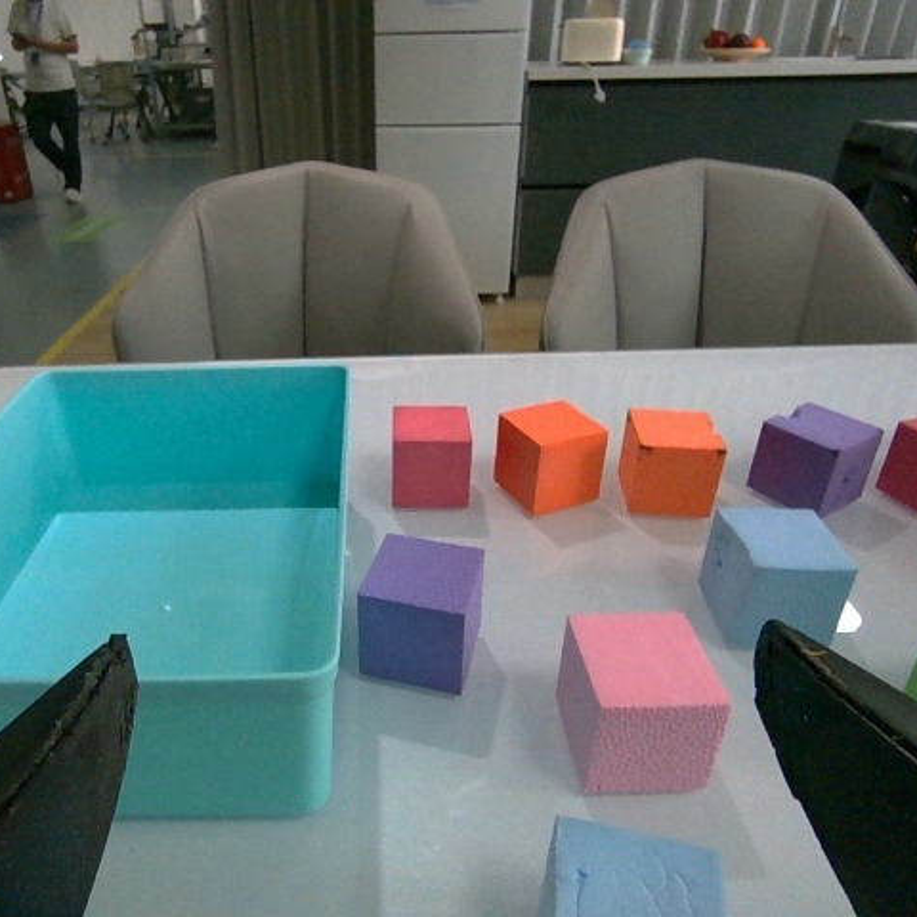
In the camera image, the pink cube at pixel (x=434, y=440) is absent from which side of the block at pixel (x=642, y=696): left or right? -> right
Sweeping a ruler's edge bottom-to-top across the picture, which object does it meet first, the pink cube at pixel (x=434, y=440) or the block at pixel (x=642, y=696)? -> the block
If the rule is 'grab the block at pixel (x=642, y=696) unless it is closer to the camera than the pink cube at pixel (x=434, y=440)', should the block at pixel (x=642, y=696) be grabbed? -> no
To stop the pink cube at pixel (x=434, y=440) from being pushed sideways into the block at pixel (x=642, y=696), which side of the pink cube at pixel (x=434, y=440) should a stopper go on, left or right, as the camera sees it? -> right
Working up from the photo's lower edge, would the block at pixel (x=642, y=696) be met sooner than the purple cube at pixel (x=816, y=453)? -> yes
